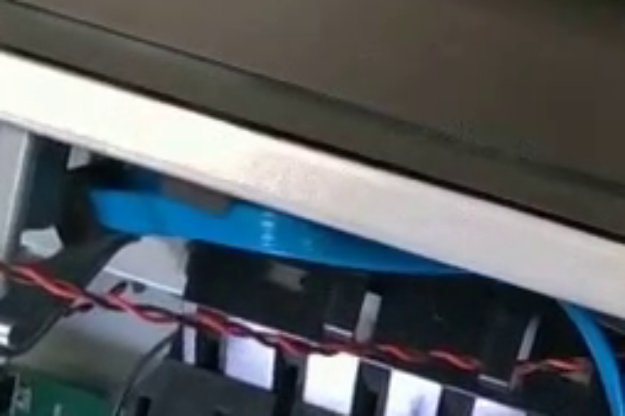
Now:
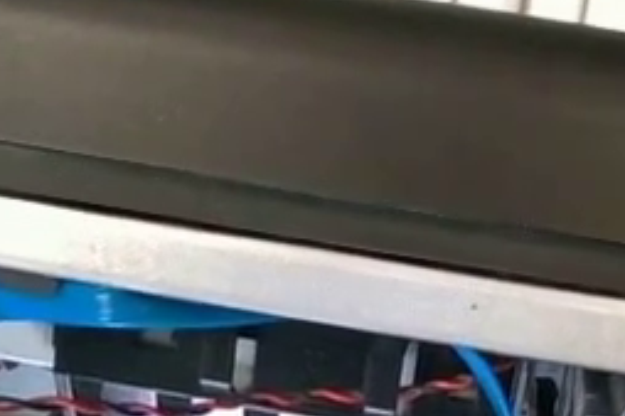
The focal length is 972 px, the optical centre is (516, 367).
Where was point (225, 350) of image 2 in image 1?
[353, 301]
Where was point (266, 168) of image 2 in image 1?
[454, 118]
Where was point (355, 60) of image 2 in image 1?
[556, 25]
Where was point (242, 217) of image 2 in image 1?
[422, 162]
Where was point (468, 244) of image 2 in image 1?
out of view
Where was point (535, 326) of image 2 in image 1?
out of view
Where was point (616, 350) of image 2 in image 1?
out of view
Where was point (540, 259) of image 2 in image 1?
out of view
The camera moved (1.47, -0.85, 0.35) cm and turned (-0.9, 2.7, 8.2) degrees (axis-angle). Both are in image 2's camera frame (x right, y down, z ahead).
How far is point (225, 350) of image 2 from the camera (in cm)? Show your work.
In image 1: (353, 301)
Lens distortion: small
With the camera's turn undone = (353, 301) rotated by (0.9, -2.7, -8.2) degrees = (297, 312)
Shift in x = 297 - 225 = 72 px
Pixels from centre = 297 - 516 = -219 px
Depth = (focal length * move right - pixels from centre * move ahead) / shift = (972 * 1.47 - (-219) * 0.35) / 72 = (1428.84 - (-76.65)) / 72 = 1505.49 / 72 = 20.9 cm
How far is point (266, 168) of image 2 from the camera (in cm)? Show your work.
In image 1: (454, 118)
Lens distortion: small
With the camera's turn undone = (454, 118) rotated by (0.9, -2.7, -8.2) degrees = (371, 115)
Shift in x = 371 - 266 = 105 px
Pixels from centre = 371 - 516 = -145 px
Depth = (focal length * move right - pixels from centre * move ahead) / shift = (972 * 1.47 - (-145) * 0.35) / 105 = (1428.84 - (-50.75)) / 105 = 1479.59 / 105 = 14.1 cm
